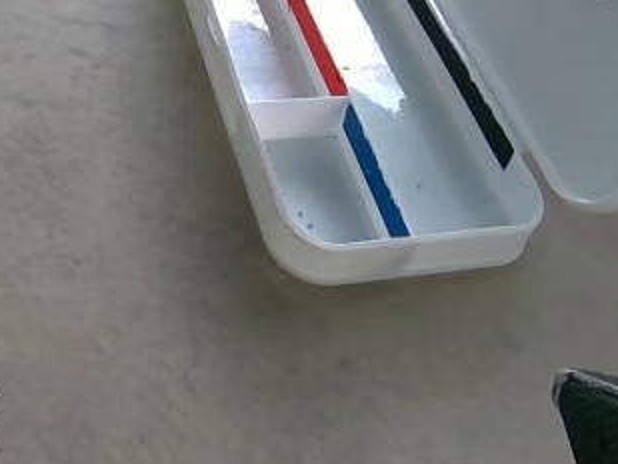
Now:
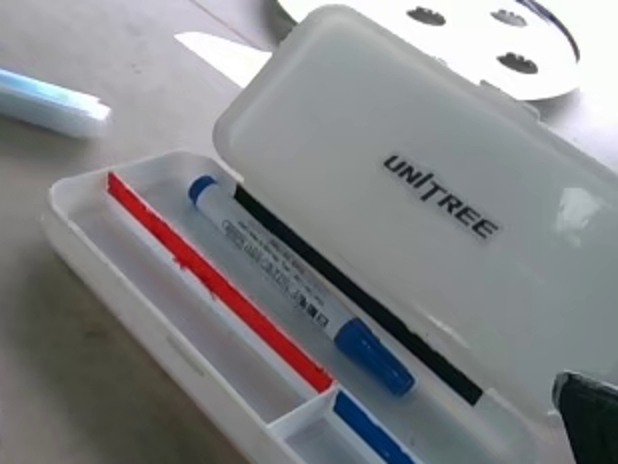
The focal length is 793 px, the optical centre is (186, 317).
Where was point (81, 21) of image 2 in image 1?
out of view
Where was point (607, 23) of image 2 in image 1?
out of view
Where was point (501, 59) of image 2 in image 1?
out of view
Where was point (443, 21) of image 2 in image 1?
out of view
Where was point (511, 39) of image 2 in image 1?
out of view
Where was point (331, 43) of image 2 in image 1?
out of view
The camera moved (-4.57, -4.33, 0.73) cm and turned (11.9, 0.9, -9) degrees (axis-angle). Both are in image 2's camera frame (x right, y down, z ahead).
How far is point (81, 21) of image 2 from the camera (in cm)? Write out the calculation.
Same point in image 1: out of view, so can't triangulate
Depth by eye ≈ 42.8 cm
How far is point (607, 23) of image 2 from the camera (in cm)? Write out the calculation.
Same point in image 1: out of view, so can't triangulate
Depth by eye ≈ 52.7 cm
